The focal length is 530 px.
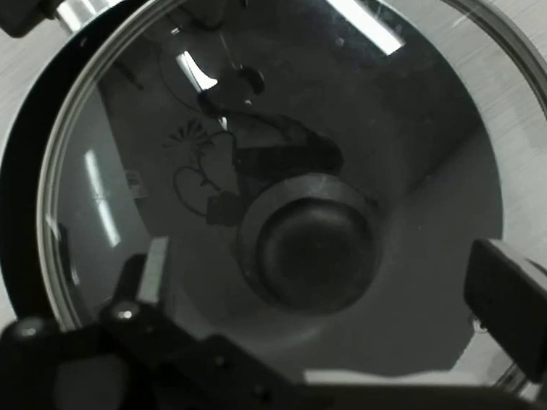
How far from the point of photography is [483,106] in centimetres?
36.0

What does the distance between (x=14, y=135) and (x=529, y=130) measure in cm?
31.7

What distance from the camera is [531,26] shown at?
356mm

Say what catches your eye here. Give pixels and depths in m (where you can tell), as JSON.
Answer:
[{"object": "black cooking pot", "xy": [18, 209], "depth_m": 0.254}, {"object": "round glass lid", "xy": [379, 145]}]

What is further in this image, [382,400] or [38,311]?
[38,311]

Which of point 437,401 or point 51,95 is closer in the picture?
point 437,401

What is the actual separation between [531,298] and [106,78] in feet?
0.639

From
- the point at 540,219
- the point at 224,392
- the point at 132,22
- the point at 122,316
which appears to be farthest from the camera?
the point at 540,219

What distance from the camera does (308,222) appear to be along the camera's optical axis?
0.211m

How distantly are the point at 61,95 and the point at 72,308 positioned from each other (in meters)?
0.108

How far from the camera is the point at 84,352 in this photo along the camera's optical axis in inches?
4.19

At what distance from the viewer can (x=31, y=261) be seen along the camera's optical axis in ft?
0.851

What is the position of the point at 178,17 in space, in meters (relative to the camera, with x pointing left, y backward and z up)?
(0.043, -0.239, 0.086)

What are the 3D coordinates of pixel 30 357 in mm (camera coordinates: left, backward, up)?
(45, -95, -28)

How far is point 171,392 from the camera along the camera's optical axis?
0.094 m

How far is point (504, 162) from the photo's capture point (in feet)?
1.216

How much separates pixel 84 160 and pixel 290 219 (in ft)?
0.363

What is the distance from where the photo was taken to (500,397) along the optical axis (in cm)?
9.9
